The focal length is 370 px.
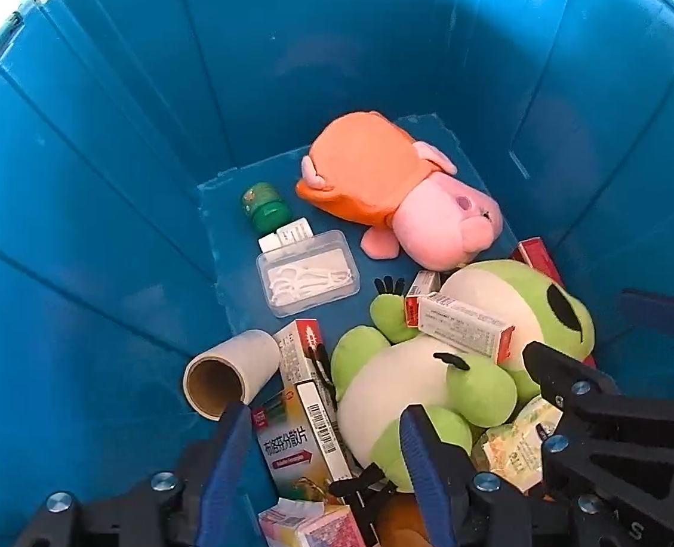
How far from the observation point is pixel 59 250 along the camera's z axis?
0.13 m

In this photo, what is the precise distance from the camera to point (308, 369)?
265 millimetres

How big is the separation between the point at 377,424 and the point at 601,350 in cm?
21.4

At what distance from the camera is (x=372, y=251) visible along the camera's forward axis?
0.31 m

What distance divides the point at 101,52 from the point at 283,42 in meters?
0.15

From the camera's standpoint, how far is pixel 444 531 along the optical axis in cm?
6.3

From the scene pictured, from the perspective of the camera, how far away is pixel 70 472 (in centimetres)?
9.4

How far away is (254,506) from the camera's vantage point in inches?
8.76

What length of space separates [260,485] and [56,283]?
8.29 inches

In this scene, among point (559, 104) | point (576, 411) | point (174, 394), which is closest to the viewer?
point (576, 411)

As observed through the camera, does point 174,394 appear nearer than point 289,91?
Yes

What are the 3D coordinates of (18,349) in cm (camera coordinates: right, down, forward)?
(-11.5, 2.3, 9.3)

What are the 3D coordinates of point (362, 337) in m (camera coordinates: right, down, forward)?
(0.019, 0.047, 0.265)

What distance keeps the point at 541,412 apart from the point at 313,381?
0.16 metres

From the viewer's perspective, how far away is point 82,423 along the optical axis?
0.369 feet

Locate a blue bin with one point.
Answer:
(85, 225)

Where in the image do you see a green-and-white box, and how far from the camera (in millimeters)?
[299,451], 251 millimeters

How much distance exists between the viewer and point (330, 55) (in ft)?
0.96

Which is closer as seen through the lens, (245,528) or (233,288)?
(245,528)
